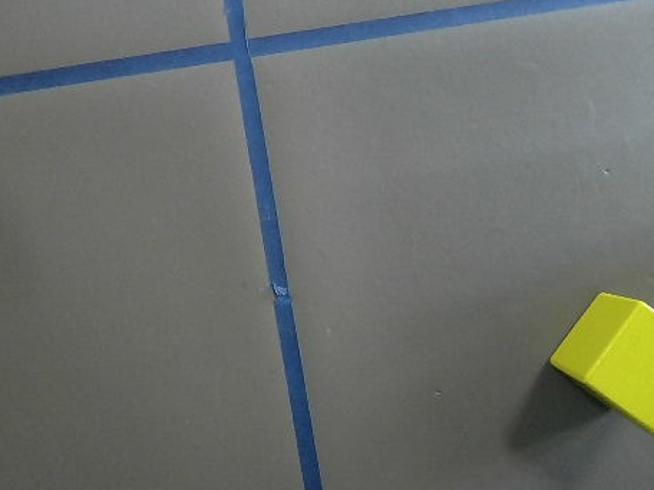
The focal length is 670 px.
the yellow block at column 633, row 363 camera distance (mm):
322
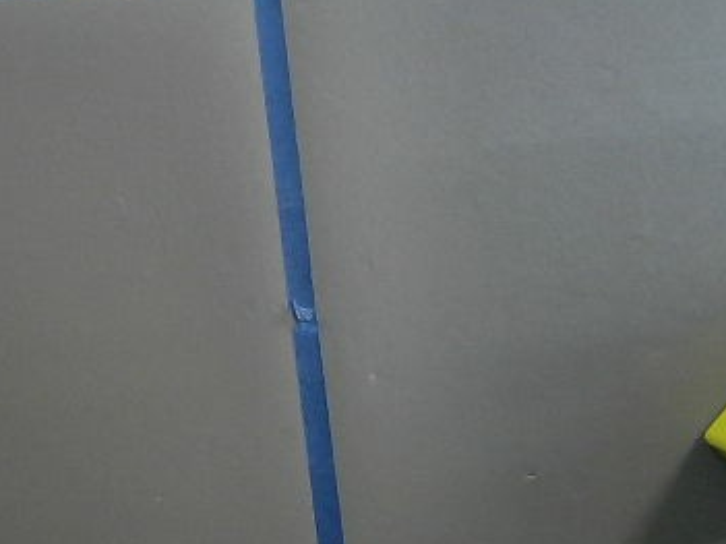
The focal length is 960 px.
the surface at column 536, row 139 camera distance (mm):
359
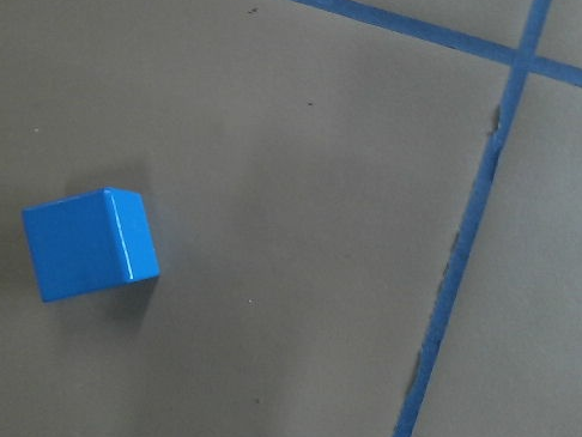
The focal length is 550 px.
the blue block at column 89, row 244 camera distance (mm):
283
